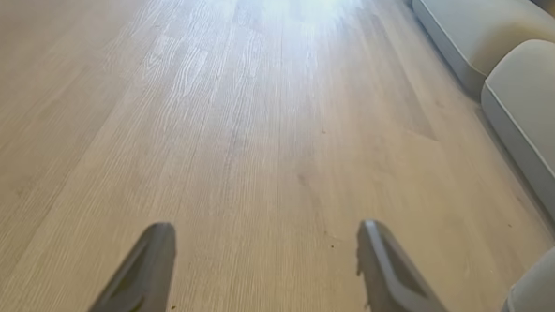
The surface at (522, 289) is how far from the camera? roughly 0.72 metres
Need depth of the surface at (331, 30) from the camera. roughly 1.91 metres
At what distance from the camera does the surface at (377, 168) appear? roughly 1.16 metres
Quick one: the surface at (92, 86) or the surface at (492, 43), which is farther out from the camera? the surface at (492, 43)
